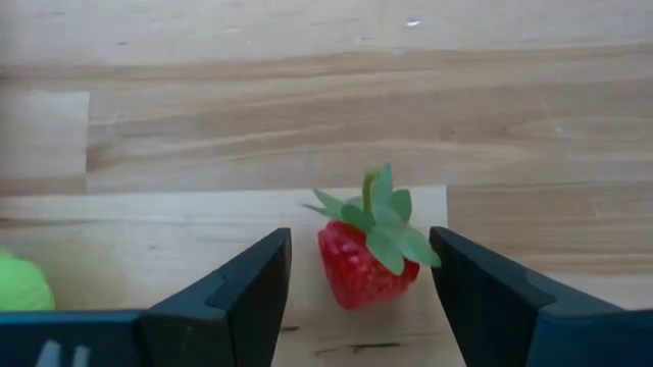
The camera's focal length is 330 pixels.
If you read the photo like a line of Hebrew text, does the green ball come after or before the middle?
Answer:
after
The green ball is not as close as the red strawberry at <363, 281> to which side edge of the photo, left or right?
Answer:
right
